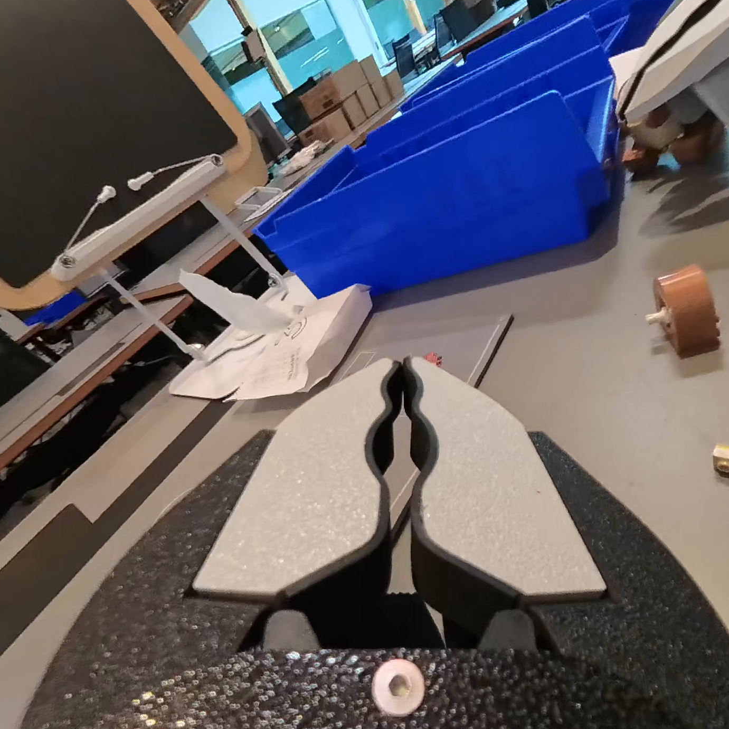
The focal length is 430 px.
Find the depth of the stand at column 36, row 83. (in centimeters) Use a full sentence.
The stand at column 36, row 83 lies at roughly 45.9cm from the camera.
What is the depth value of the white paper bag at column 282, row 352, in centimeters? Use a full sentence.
The range from the camera to the white paper bag at column 282, row 352 is 37.5cm.
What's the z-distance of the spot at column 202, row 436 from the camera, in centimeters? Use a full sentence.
In this image, the depth of the spot at column 202, row 436 is roughly 39.2cm.
